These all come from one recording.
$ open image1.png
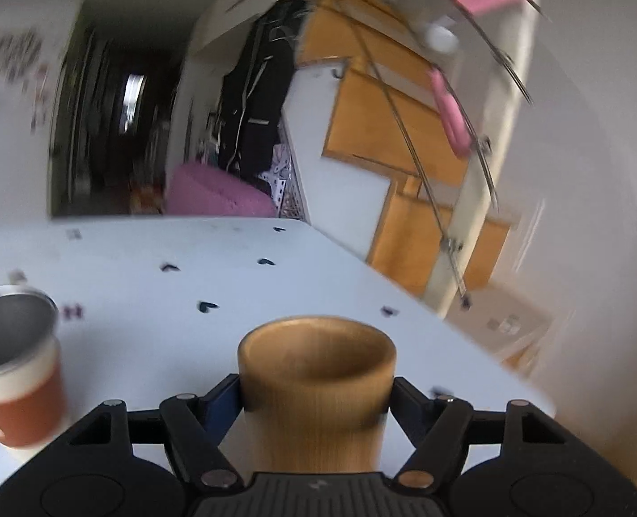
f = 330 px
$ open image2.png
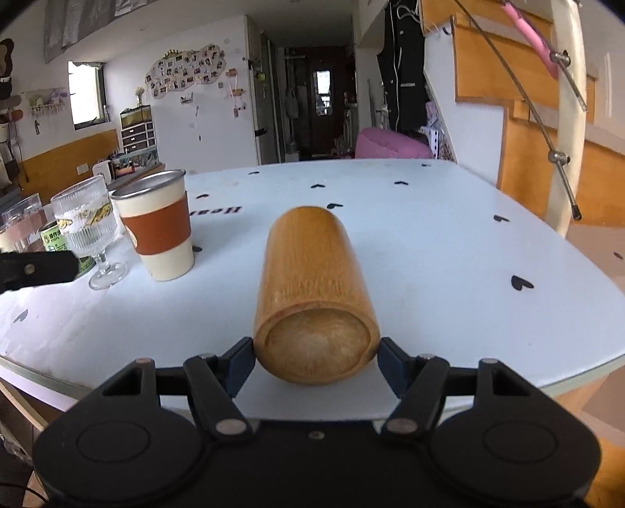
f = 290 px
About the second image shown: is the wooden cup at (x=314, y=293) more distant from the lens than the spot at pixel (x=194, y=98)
no

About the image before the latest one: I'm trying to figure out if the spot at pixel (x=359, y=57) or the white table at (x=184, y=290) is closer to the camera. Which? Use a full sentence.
In the depth comparison of the spot at pixel (x=359, y=57) and the white table at (x=184, y=290), the closer one is the white table at (x=184, y=290).

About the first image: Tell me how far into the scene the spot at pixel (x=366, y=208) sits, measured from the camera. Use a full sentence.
The camera sees the spot at pixel (x=366, y=208) at a depth of 65.2 centimetres.

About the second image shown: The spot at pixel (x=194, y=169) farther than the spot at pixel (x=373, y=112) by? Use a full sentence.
Along the optical axis, the spot at pixel (x=194, y=169) lies beyond the spot at pixel (x=373, y=112) by 45.4 centimetres.

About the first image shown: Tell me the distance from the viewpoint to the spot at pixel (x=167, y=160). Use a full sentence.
As far as I can tell, the spot at pixel (x=167, y=160) is 255.8 centimetres from the camera.

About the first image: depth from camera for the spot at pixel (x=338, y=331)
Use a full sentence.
The z-distance from the camera to the spot at pixel (x=338, y=331) is 15.1 centimetres.

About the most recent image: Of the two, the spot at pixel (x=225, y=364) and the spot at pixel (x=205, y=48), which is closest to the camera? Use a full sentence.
Between the spot at pixel (x=225, y=364) and the spot at pixel (x=205, y=48), the lens is nearest to the spot at pixel (x=225, y=364).

